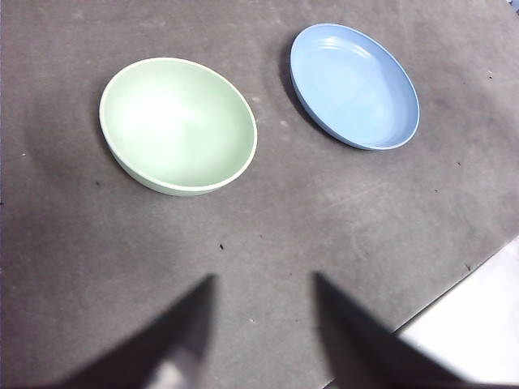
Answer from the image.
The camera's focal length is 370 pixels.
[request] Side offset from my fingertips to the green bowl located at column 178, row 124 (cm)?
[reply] left: 8.9 cm
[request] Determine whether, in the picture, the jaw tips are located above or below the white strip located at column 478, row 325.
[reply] above
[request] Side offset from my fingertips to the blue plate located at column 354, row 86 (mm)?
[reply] right: 123 mm
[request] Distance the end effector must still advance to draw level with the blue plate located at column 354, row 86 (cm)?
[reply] approx. 43.1 cm
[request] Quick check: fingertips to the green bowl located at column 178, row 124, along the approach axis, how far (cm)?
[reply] approx. 27.1 cm
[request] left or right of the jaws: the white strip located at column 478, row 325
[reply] right
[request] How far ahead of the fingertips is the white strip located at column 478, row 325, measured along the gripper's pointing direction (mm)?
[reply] approx. 247 mm
